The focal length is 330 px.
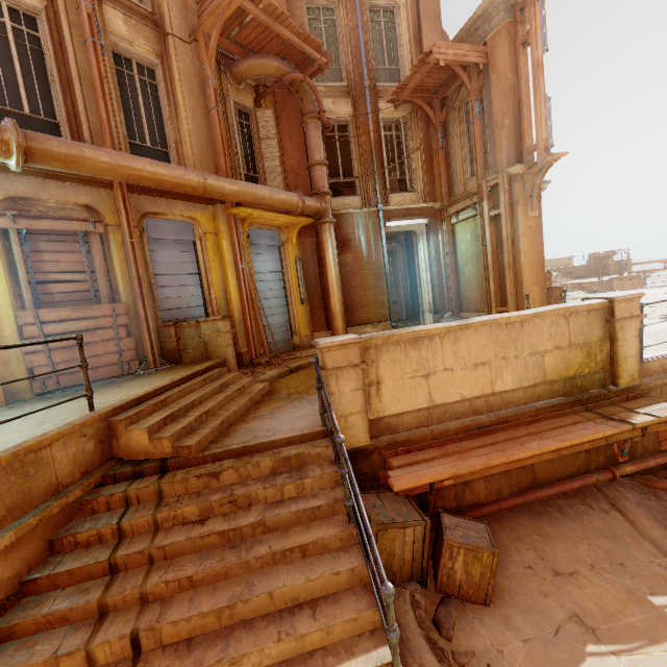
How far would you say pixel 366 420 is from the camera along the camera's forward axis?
4555 mm

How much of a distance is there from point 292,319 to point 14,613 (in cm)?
884

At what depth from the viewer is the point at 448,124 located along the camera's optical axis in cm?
1202

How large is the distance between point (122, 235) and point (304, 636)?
24.8ft

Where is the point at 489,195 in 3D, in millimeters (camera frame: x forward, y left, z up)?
(10156, -4745, 4205)

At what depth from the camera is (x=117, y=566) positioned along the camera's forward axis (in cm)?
332

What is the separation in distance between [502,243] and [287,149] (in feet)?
24.7

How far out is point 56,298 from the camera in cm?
634

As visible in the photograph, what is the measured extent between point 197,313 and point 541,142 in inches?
393

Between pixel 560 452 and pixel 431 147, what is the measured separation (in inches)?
440

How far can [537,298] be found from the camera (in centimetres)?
976

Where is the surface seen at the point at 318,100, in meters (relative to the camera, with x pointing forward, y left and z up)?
(10.20, 0.46, 7.12)

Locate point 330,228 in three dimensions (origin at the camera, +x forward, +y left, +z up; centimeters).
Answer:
(1097, 9, 344)

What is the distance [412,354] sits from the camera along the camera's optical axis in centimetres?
473

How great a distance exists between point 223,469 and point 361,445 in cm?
179

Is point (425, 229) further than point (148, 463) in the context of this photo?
Yes

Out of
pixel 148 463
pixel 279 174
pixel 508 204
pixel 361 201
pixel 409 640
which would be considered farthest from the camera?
pixel 361 201

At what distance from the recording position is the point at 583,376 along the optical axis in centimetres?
539

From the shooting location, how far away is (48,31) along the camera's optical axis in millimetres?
6496

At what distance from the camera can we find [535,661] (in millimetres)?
3061

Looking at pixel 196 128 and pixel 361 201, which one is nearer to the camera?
pixel 196 128

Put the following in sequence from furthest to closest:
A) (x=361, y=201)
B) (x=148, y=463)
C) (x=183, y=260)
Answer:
1. (x=361, y=201)
2. (x=183, y=260)
3. (x=148, y=463)
